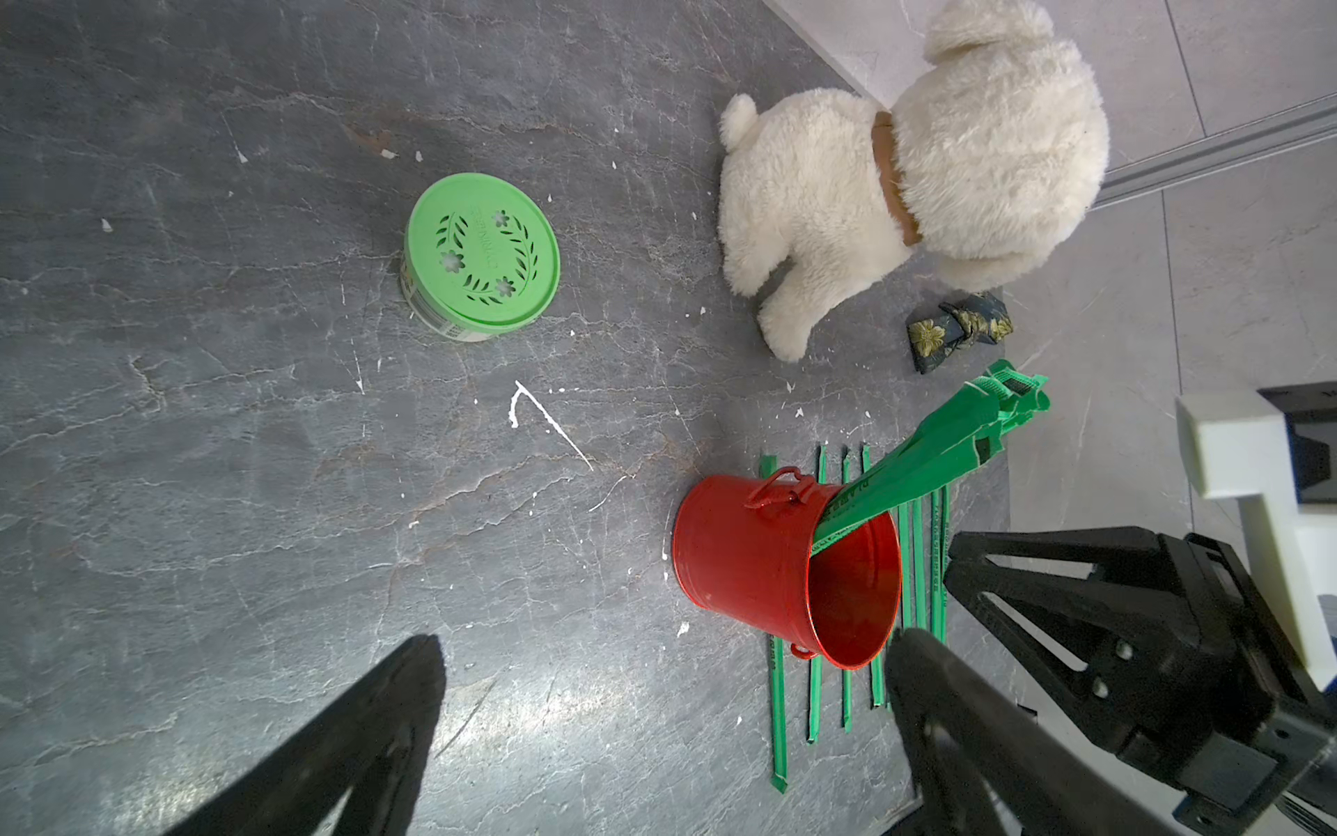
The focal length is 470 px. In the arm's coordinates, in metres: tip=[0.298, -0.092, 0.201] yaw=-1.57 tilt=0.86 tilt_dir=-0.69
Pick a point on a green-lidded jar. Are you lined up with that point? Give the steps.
Green-lidded jar: pixel (481, 258)
Spot straight below the gripper: (455, 552)
Gap right in the picture ≈ -0.010 m, after correcting for the viewing angle (in raw pixels, the point is right of the landing spot)
Gap up in the picture ≈ 0.127 m
Picture right, in the arm's axes = (cos(yaw), sin(yaw)) = (cos(-1.57), sin(-1.57)) = (0.001, -1.000)
Picture up, in the arm's axes = (-sin(yaw), cos(yaw)) = (1.000, 0.001)
Move = gap right × picture right + gap up × picture up = -0.010 × (0.001, -1.000) + 0.127 × (1.000, 0.001) = (0.127, 0.010) m
New position = tip + move = (0.298, -0.092) + (0.127, 0.010) = (0.425, -0.082) m
Length of the move = √(0.127² + 0.010²) = 0.127 m
Lined up (within 0.02 m)? 0.127 ≥ 0.02, so no
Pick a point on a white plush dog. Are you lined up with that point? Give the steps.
White plush dog: pixel (796, 202)
Spot straight below the gripper: (455, 552)
Gap right in the picture ≈ 0.187 m
Gap up in the picture ≈ 0.210 m
Picture right, in the arm's axes = (cos(yaw), sin(yaw)) = (cos(-1.57), sin(-1.57)) = (0.001, -1.000)
Picture up, in the arm's axes = (-sin(yaw), cos(yaw)) = (1.000, 0.001)
Move = gap right × picture right + gap up × picture up = 0.187 × (0.001, -1.000) + 0.210 × (1.000, 0.001) = (0.210, -0.187) m
New position = tip + move = (0.298, -0.092) + (0.210, -0.187) = (0.508, -0.279) m
Length of the move = √(0.210² + (-0.187)²) = 0.281 m
Lined up (within 0.02 m)? 0.281 ≥ 0.02, so no
